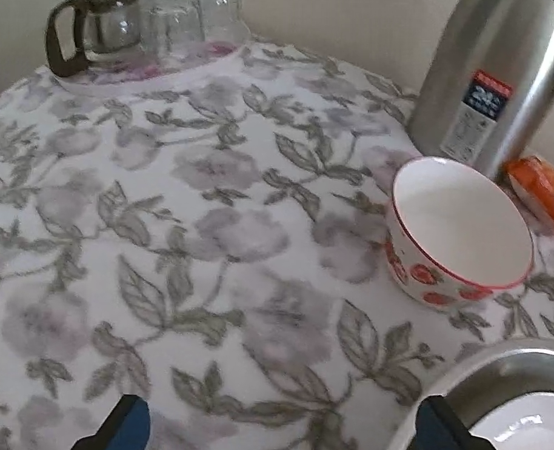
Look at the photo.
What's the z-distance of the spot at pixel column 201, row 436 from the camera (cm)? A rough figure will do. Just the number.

18

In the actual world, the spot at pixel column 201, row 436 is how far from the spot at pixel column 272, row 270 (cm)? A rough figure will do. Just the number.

12

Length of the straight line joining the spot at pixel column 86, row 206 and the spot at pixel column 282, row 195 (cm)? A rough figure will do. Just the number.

16

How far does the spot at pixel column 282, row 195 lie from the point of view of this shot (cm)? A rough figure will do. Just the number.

30

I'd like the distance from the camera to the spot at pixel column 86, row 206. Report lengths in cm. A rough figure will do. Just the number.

27

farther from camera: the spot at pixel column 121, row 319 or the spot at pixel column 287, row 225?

spot at pixel column 287, row 225

